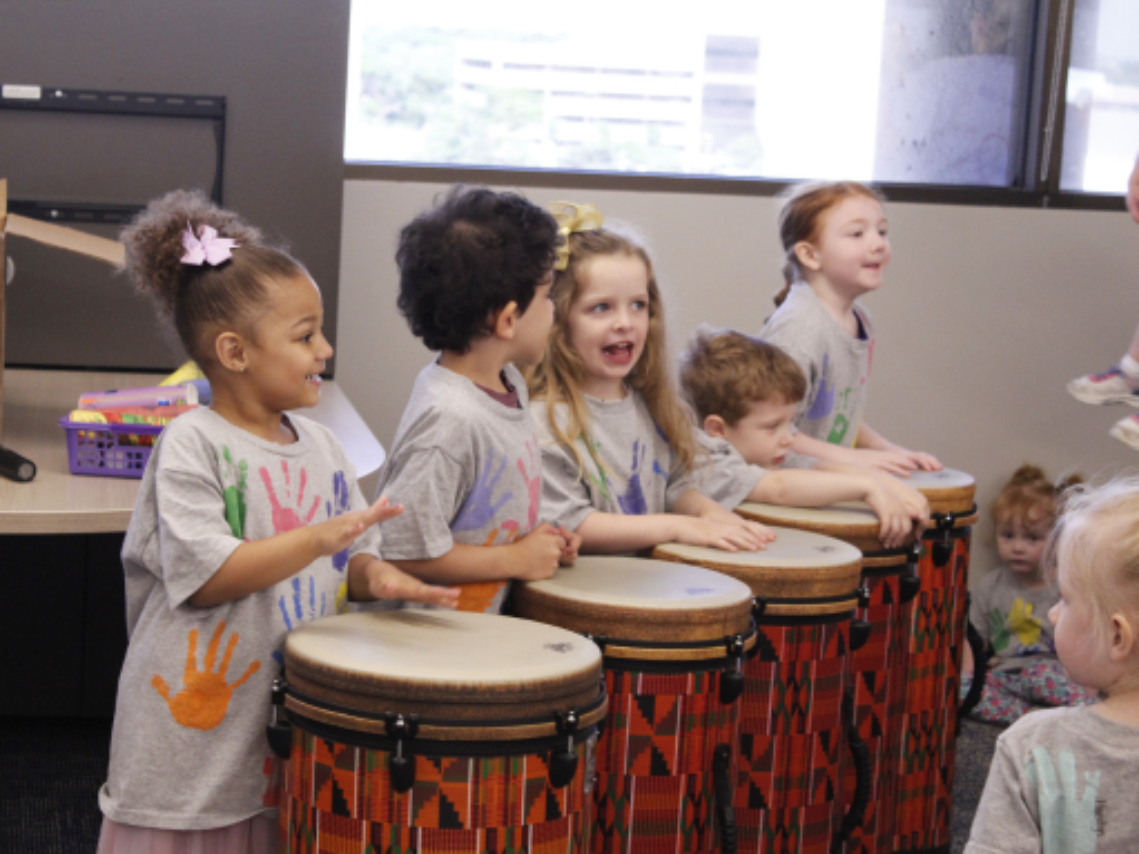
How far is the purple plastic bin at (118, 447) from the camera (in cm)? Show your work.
Endpoints: (59, 420), (161, 431)
Actual span ≈ 13.0 cm
Span in pixels = √((161 - 59)² + (431 - 420)²) = 103 px
Focal length ≈ 2950 px
Depth = focal length × actual span / span in pixels = 2950 × 13.0 / 103 = 372.3 cm
